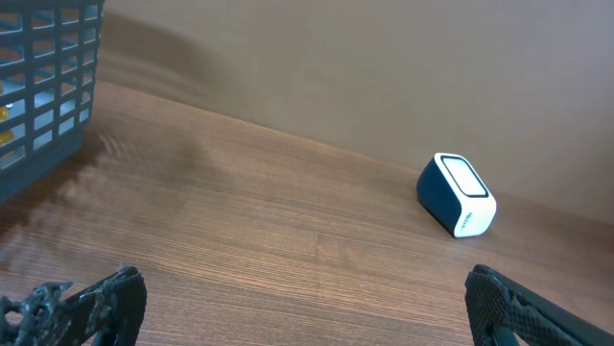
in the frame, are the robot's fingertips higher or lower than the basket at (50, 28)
Lower.
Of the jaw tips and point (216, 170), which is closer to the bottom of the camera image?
The jaw tips.
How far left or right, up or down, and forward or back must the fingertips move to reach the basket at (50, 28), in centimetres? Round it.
Left by 21 cm, up by 7 cm, forward by 21 cm.
